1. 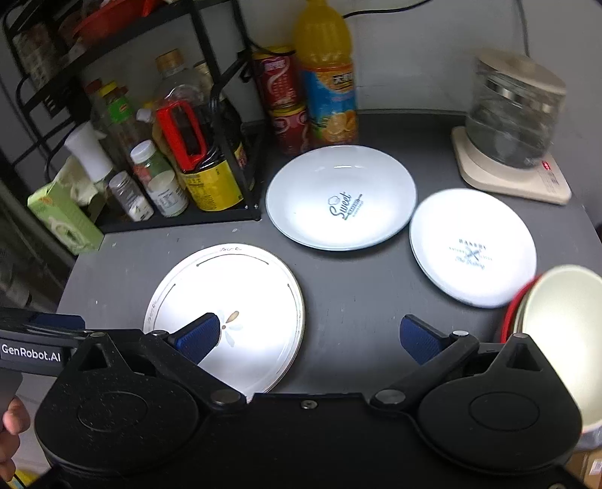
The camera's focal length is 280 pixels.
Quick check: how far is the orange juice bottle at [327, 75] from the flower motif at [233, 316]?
0.33 m

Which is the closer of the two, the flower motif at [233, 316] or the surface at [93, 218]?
the flower motif at [233, 316]

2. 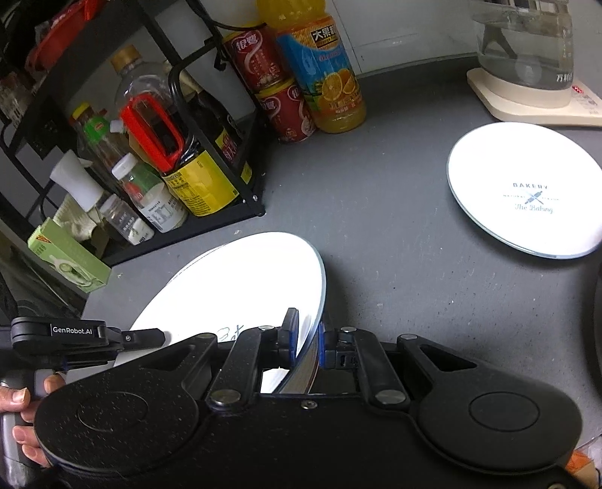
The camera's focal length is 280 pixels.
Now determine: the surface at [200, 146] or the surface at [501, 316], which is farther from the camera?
the surface at [200, 146]

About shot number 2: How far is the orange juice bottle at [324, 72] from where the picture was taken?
0.30 m

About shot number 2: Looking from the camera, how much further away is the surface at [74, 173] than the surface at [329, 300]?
0.08 m

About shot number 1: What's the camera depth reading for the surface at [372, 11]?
0.29 m

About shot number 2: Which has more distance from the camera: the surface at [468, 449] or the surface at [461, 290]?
the surface at [461, 290]

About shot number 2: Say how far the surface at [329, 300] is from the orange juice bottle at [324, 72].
0.27 m

